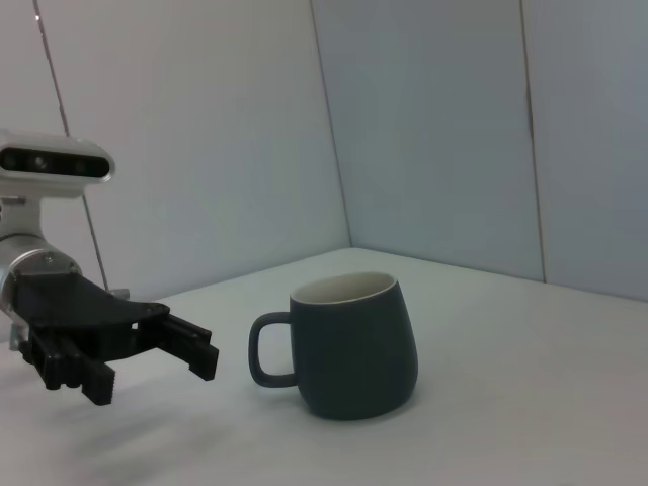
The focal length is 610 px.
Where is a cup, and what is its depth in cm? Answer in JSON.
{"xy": [354, 347], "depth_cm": 43.2}
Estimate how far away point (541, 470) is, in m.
0.35
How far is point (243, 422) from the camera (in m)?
0.46
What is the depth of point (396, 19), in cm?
78.5
